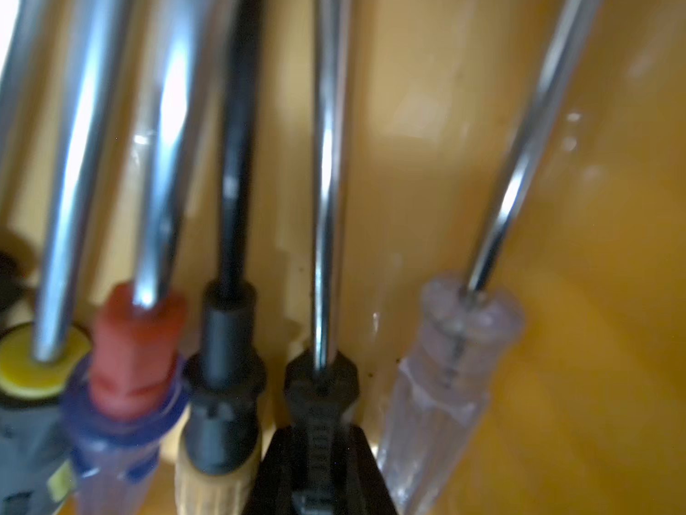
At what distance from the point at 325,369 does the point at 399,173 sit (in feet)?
0.16

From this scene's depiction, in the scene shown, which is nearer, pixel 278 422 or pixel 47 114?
pixel 47 114

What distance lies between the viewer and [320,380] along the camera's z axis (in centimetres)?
7.8

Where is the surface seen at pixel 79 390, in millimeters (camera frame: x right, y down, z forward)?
(-61, 29, 66)

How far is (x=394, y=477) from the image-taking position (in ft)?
0.31

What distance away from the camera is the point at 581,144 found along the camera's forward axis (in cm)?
6.1

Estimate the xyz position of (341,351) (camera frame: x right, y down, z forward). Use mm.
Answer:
(-1, 25, 86)

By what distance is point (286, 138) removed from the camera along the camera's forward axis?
6.6cm

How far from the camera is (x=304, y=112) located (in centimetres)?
6.3

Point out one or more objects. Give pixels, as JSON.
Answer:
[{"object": "screwdriver", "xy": [320, 385]}]

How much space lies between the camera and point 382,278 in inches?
3.07

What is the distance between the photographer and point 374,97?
0.06 metres

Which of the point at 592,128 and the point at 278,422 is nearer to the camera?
the point at 592,128

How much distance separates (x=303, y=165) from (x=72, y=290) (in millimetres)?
60

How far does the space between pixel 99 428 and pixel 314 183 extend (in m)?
0.07

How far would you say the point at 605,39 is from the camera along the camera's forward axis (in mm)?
55

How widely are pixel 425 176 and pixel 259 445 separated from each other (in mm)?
76
